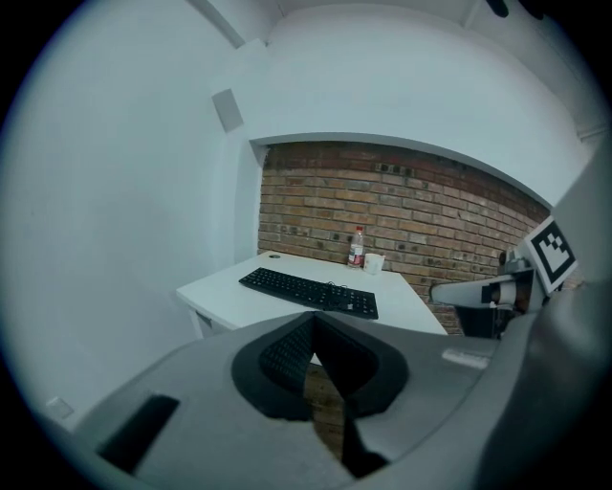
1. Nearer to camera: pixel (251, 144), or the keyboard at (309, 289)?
Pretty sure it's the keyboard at (309, 289).
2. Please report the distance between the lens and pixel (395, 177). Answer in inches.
Pixel (395, 177) sits about 26.1 inches away.
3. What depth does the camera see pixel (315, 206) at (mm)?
I'd estimate 799 millimeters.
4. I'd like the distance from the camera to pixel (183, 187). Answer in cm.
About 51.3 centimeters.
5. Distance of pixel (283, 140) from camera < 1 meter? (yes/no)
Yes.
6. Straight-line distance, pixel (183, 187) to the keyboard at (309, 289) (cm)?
70.8 centimeters or so.
